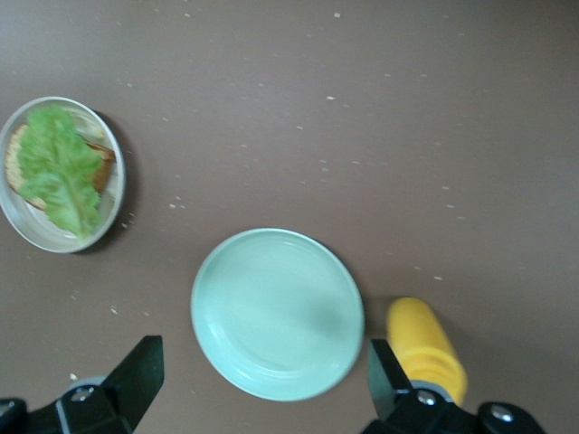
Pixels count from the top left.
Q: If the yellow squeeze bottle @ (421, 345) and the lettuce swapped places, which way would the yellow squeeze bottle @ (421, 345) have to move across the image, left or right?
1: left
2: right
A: 1
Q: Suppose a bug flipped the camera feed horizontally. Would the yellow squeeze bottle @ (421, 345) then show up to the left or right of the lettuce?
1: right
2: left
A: 2
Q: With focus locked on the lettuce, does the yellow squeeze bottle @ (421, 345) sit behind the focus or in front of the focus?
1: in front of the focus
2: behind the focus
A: 1
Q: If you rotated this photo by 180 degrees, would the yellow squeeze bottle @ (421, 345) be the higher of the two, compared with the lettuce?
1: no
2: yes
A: 2
